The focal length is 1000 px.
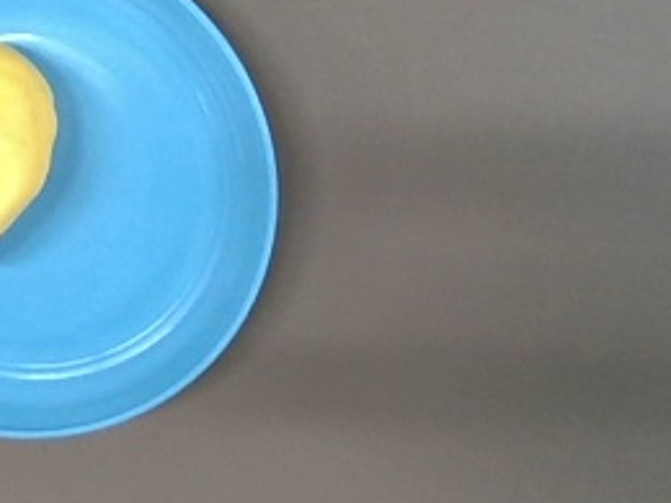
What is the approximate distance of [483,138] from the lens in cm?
40.4

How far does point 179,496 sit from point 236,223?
13.1cm

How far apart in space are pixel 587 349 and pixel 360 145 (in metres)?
0.13

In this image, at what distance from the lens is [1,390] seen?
39.7cm

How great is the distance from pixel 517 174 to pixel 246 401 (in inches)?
5.69

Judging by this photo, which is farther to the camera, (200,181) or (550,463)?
(550,463)

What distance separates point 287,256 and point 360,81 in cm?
7.5

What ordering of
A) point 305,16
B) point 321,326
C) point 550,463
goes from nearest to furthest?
point 305,16
point 321,326
point 550,463

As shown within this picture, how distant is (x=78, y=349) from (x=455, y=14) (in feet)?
0.65

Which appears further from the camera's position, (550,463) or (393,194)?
(550,463)

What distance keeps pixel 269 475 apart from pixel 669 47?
0.24 m

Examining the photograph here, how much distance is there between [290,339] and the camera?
16.43 inches

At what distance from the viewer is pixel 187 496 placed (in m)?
0.43

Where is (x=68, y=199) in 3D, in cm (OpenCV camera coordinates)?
(-10.5, -2.0, 38.4)

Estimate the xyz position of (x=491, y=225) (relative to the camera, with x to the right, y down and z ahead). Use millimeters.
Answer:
(61, -10, 414)

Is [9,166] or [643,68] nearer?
[9,166]

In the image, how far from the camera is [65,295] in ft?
1.29

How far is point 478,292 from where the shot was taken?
42.1 centimetres

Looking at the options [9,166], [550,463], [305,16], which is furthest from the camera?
[550,463]

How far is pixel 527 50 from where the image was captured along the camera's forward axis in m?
0.40

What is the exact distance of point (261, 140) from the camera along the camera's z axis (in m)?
0.37

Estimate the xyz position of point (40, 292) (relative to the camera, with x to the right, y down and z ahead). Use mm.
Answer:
(-119, 17, 393)

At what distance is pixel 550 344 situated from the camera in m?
0.43
